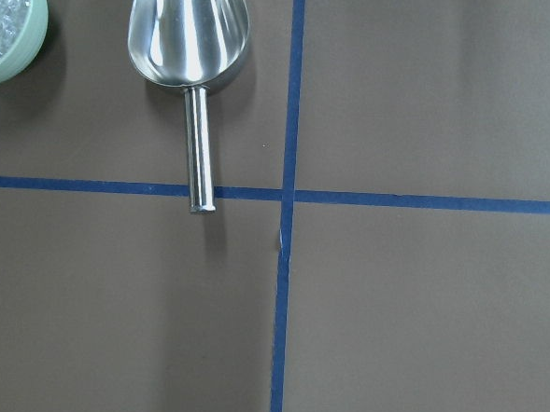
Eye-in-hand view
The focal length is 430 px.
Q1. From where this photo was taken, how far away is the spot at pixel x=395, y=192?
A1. 351mm

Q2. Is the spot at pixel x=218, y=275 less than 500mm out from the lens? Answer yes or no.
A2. Yes

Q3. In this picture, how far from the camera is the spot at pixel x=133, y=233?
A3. 371mm

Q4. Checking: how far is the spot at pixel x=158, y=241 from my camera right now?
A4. 369mm

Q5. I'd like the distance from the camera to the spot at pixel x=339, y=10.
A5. 360mm

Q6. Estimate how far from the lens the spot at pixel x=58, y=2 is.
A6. 385mm

